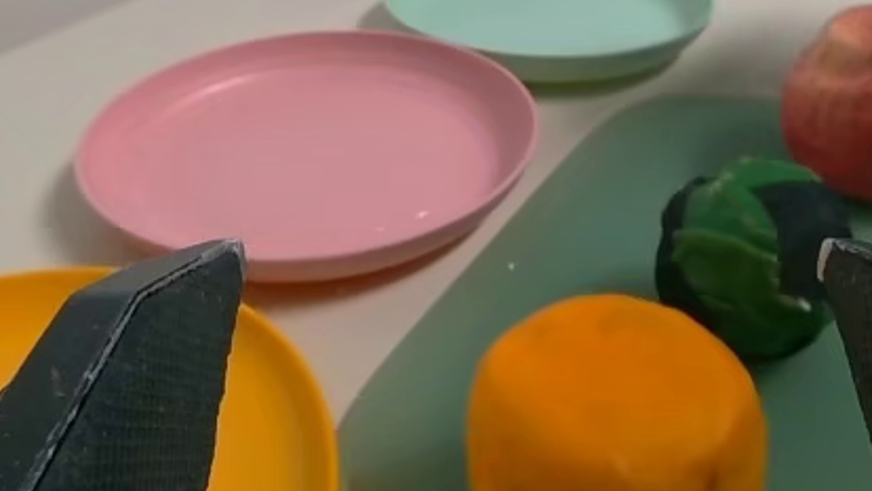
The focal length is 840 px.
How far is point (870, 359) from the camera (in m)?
0.09
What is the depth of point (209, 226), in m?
0.32
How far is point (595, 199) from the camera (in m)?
0.34
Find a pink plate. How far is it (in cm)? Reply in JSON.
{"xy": [346, 152], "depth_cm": 36.7}
